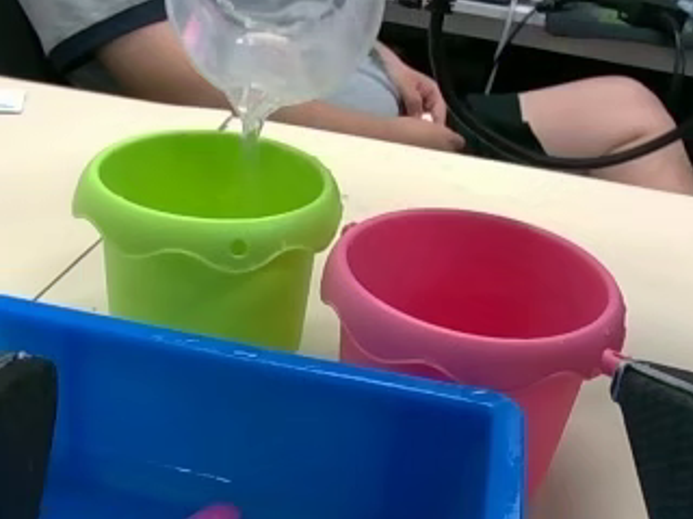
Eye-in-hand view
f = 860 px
Q: Range to the spot at (583,353), in m? Roughly is fine.
A: roughly 0.29m
Q: Seen from the camera, which is farther off, the spot at (397,225) or the spot at (568,405)?
A: the spot at (397,225)
Q: Estimate how far from the lens the spot at (243,210) is. (in m) Roughly is fine.
A: roughly 0.44m
Q: How do the spot at (289,158) and the spot at (479,496) compare, which is closer to the camera?
A: the spot at (479,496)
Q: What's the distance from my viewpoint to the spot at (445,450), in m? Roughly is fine.
A: roughly 0.28m
